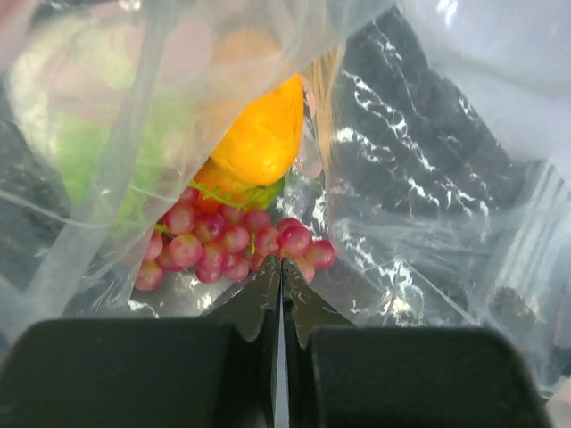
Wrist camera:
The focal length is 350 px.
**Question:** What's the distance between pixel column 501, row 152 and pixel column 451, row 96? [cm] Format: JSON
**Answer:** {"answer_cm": 8.1}

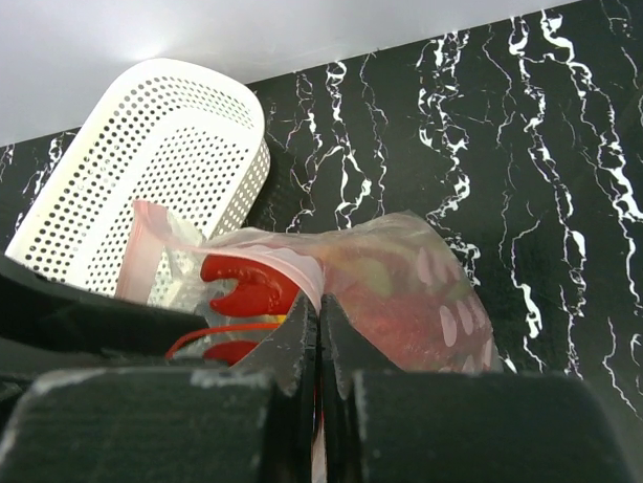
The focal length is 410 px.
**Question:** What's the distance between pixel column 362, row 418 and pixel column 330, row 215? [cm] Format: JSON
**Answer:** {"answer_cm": 45.2}

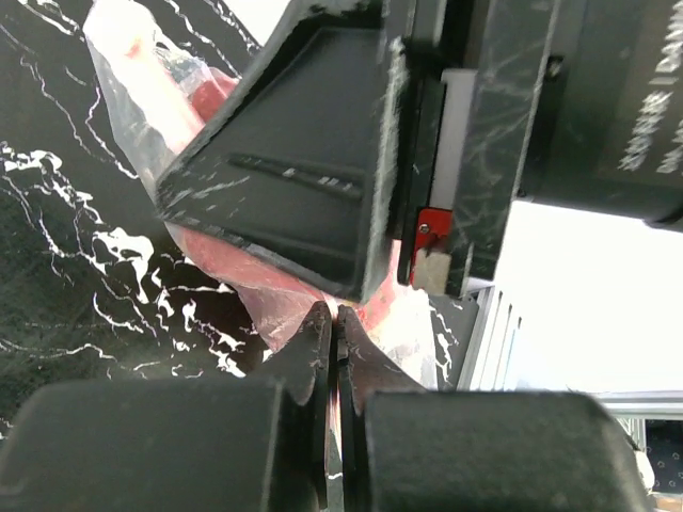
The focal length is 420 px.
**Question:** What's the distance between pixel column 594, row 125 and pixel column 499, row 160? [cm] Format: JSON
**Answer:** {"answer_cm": 1.9}

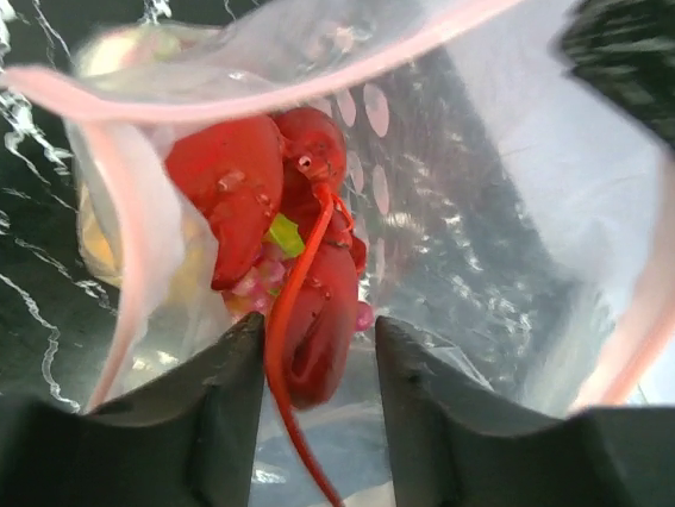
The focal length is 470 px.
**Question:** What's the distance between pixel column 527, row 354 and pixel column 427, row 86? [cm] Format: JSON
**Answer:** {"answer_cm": 32.5}

